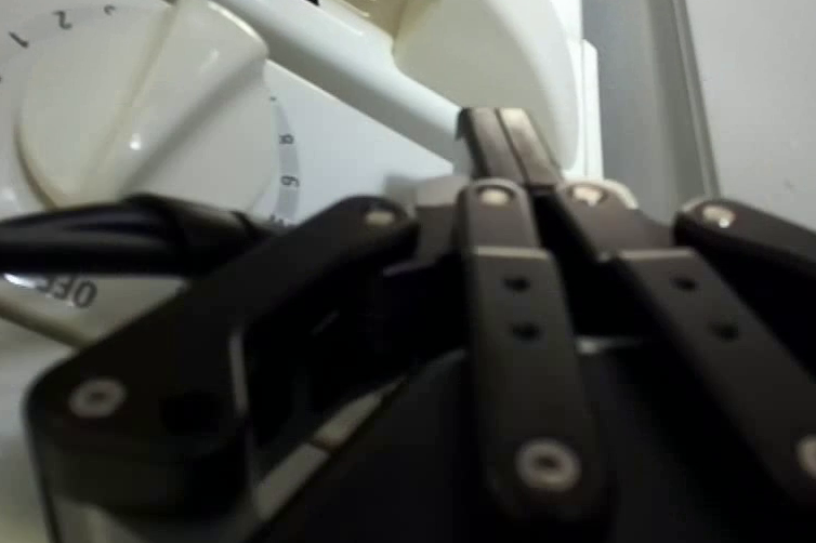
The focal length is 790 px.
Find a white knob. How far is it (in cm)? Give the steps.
Pixel: (145, 115)
Opposite edges: (25, 97), (269, 103)
Apparent span = √((269 − 25)² + (103 − 97)²) = 244 px
True span ≈ 4.8 cm
Distance = focal length × true span ÷ apparent span = 790 × 4.8 ÷ 244 = 15.5 cm
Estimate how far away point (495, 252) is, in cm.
10.7
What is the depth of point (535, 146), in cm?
15.2
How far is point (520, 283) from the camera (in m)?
0.098
